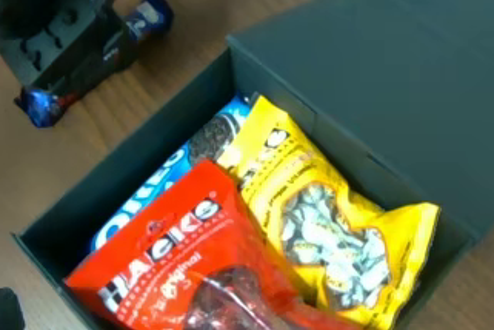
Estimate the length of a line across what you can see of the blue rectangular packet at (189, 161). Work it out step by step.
True span ≈ 14.0 cm
Opposite edges: (92, 250), (249, 106)
Span in the image = √((249 - 92)² + (250 - 106)²) = 213 px
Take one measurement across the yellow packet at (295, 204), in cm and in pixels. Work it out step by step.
True span ≈ 14.2 cm
Opposite edges: (221, 158), (415, 280)
Span in the image = √((415 - 221)² + (280 - 158)²) = 229 px
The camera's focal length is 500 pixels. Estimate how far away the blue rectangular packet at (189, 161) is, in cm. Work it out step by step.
Depth = focal length · true span / span in the image = 500 · 14.0 / 213 = 32.9 cm
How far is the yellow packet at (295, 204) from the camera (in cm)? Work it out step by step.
Depth = focal length · true span / span in the image = 500 · 14.2 / 229 = 31.0 cm
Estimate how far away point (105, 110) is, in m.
0.409
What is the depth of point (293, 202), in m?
0.307
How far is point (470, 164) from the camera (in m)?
0.312
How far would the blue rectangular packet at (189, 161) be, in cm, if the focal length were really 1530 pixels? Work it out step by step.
Depth = focal length · true span / span in the image = 1530 · 14.0 / 213 = 100.6 cm
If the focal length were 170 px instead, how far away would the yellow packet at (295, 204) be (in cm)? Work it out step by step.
Depth = focal length · true span / span in the image = 170 · 14.2 / 229 = 10.5 cm
